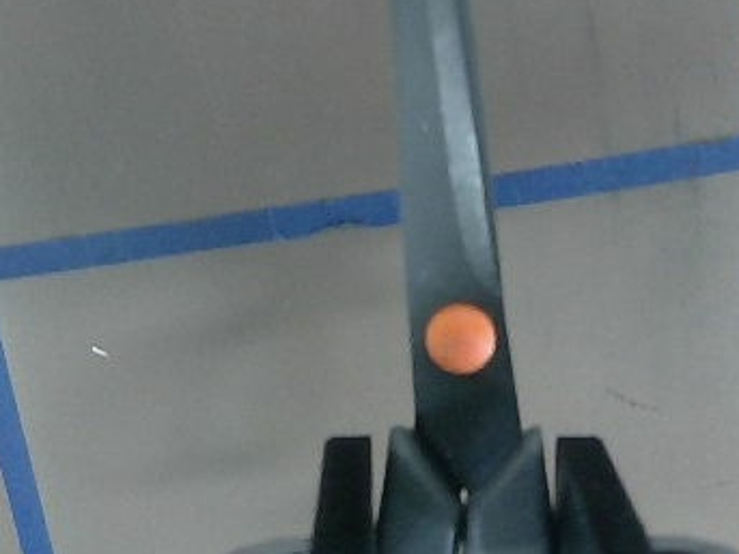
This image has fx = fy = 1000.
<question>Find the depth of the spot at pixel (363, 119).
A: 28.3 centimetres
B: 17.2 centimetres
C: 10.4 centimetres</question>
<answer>A: 28.3 centimetres</answer>
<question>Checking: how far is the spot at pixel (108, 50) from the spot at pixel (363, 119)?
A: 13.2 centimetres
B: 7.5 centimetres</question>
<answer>B: 7.5 centimetres</answer>
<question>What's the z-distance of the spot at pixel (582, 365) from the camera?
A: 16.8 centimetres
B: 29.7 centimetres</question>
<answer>B: 29.7 centimetres</answer>
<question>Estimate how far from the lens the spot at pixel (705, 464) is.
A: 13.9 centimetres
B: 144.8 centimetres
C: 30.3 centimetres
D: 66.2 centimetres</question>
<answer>C: 30.3 centimetres</answer>
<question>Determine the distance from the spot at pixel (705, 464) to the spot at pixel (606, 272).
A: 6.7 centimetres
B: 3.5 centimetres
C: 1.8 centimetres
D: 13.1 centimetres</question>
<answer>A: 6.7 centimetres</answer>
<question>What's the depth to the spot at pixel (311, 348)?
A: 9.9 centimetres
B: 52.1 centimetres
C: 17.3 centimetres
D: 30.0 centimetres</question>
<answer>D: 30.0 centimetres</answer>
